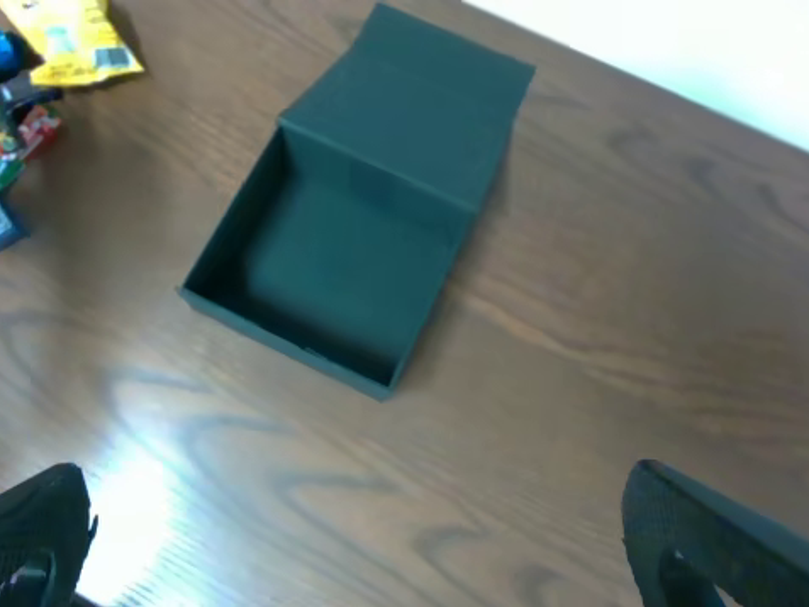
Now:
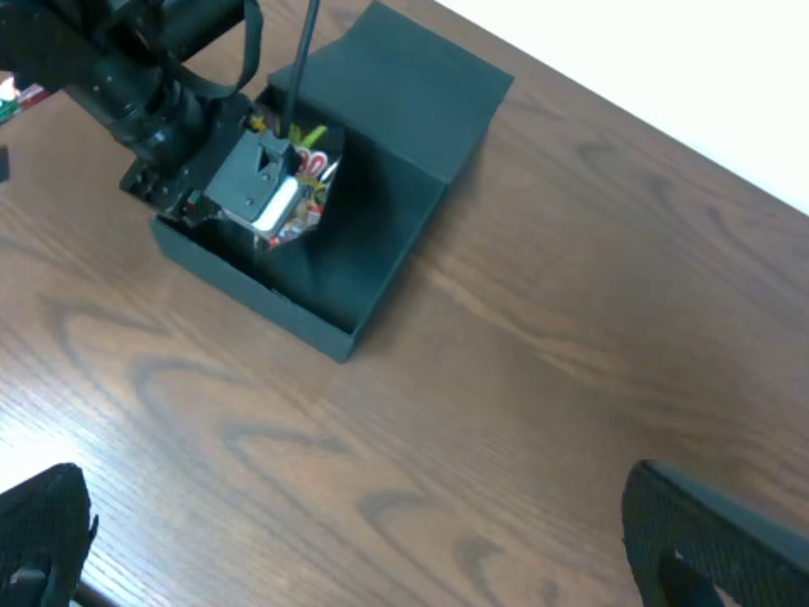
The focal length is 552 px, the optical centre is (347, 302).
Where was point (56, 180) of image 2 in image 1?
[83, 245]
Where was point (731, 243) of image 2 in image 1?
[787, 223]
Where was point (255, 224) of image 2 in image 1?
moved
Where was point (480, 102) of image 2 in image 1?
[501, 102]
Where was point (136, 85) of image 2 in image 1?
moved
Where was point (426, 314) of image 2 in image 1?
[464, 341]
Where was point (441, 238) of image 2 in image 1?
[473, 257]
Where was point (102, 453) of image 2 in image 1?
[162, 515]
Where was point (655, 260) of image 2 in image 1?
[703, 252]
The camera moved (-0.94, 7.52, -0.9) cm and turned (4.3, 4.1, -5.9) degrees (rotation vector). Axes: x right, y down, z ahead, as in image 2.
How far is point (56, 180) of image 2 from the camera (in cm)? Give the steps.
Same point in image 1: (83, 245)
Lens distortion: small
Corrected for the turn = (83, 245) rotated by (-4.3, -4.1, 5.9) degrees = (40, 256)
Parallax in y = 256 - 180 = 76 px
Pixels from centre = 256 - 302 = -46 px
Depth = (focal length × move down - pixels from centre × move ahead) / parallax = (552 × 7.52 - (-46) × (-0.9)) / 76 = (4151.04 - 41.4) / 76 = 4109.64 / 76 = 54.1 cm
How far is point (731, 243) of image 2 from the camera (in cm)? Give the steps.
Same point in image 1: (787, 223)
Lens distortion: small
Corrected for the turn = (787, 223) rotated by (-4.3, -4.1, 5.9) degrees = (727, 309)
Parallax in y = 309 - 243 = 66 px
Pixels from centre = 309 - 302 = 7 px
Depth = (focal length × move down - pixels from centre × move ahead) / parallax = (552 × 7.52 - 7 × (-0.9)) / 66 = (4151.04 - (-6.3)) / 66 = 4157.34 / 66 = 63.0 cm
